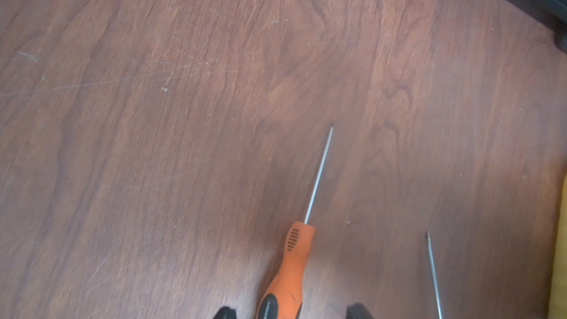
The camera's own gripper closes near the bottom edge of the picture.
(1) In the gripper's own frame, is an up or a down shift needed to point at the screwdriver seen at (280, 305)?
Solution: down
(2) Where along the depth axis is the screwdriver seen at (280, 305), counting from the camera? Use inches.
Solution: 5.8
